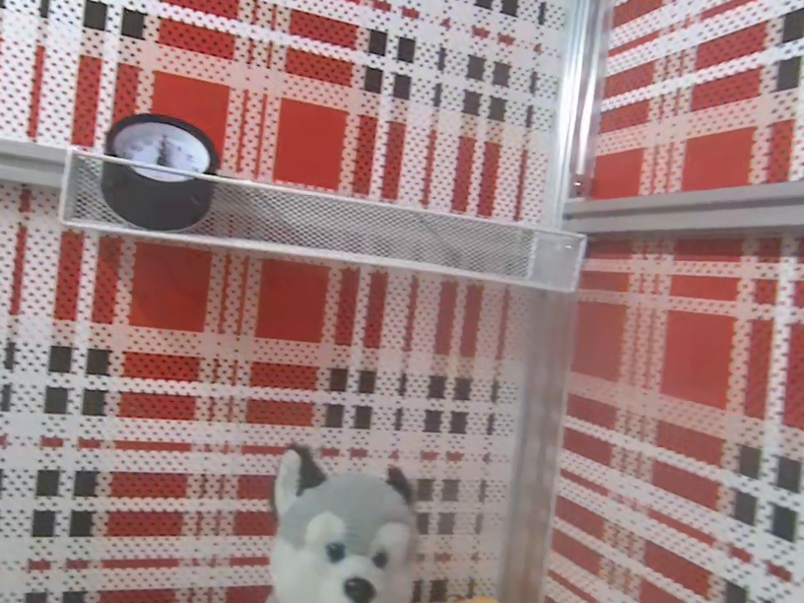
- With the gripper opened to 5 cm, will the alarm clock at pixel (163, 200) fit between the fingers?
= no
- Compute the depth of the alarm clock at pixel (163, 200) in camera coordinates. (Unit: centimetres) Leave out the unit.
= 49.5
